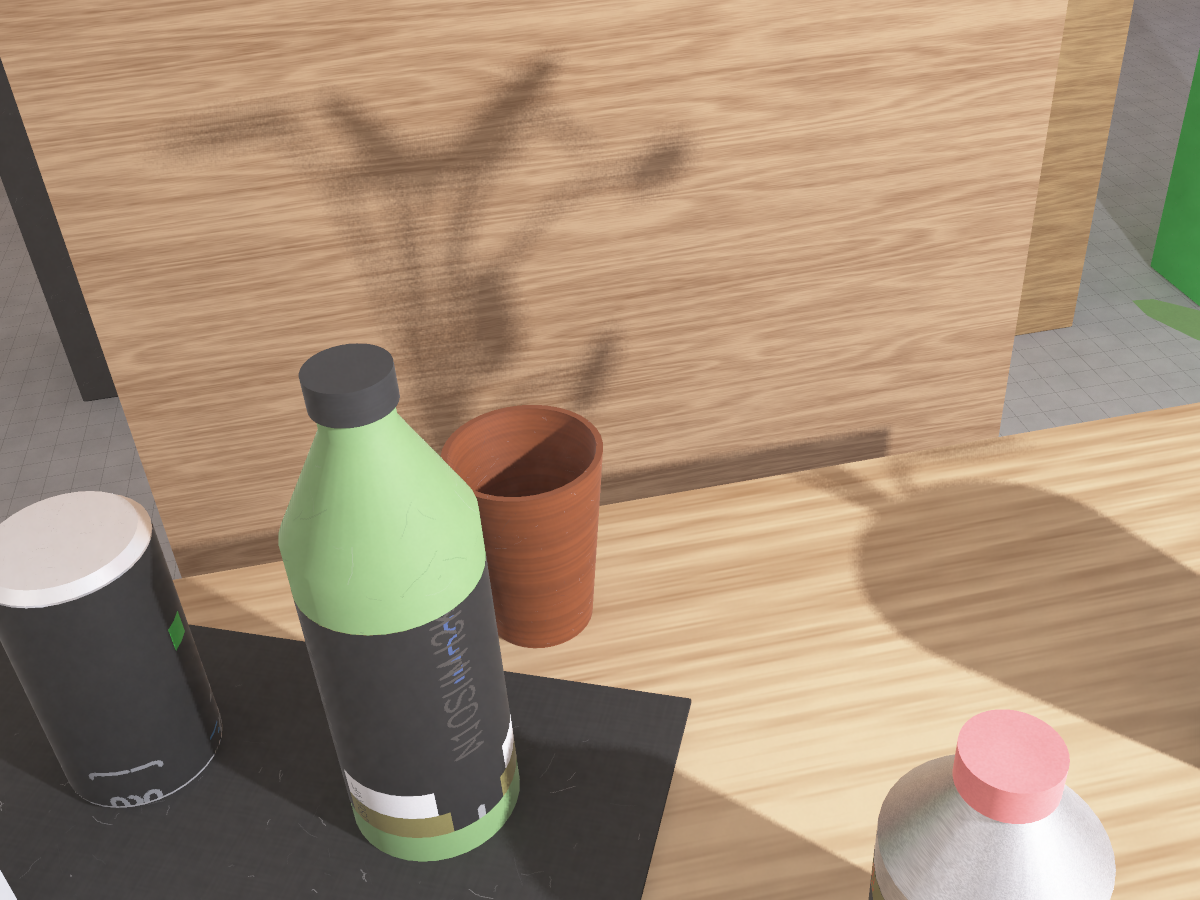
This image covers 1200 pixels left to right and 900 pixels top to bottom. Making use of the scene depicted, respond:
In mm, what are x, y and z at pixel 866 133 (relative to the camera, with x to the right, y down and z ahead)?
(202, -240, 937)

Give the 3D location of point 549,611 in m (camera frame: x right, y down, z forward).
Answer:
(-0.023, 0.074, 0.564)

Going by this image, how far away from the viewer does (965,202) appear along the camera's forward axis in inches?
38.93

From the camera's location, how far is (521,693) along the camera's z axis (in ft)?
1.818

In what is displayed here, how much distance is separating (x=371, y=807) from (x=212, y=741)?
9.6cm

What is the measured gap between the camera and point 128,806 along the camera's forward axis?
1.676ft

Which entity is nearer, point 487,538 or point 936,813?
point 936,813

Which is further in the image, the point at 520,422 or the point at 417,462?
the point at 520,422

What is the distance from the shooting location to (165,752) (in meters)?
0.503

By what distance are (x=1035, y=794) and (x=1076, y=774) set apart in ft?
0.629

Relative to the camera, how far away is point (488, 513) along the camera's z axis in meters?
0.523

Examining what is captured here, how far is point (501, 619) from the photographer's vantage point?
57.5 cm

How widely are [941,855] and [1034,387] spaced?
1.573 meters

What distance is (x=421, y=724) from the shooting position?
44.0 cm

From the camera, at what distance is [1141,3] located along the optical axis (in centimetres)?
319.1

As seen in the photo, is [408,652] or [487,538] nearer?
[408,652]

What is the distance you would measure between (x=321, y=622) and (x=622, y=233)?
0.584m

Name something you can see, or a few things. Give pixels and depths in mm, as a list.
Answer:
- can [105,648]: 464 mm
- cup [535,528]: 527 mm
